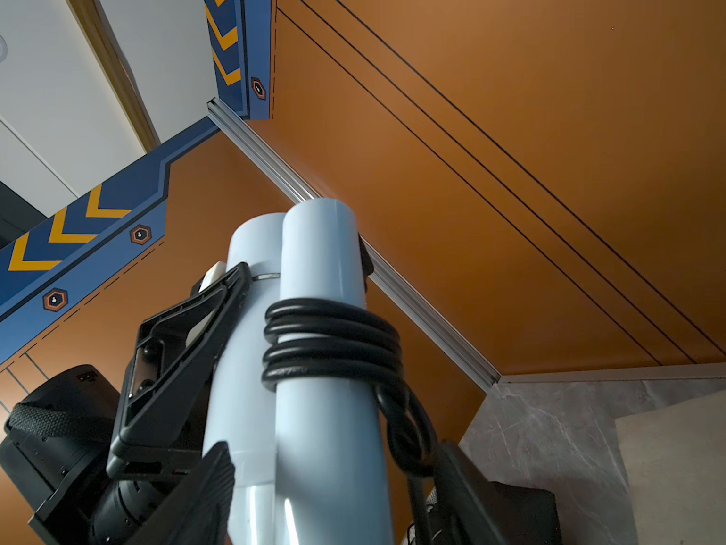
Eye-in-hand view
<question>Find the gripper displacement, left-right and up-down in the camera view, that aligns it with the slim handle located at (325,416).</question>
<answer>left 0.1 inches; up 0.7 inches</answer>
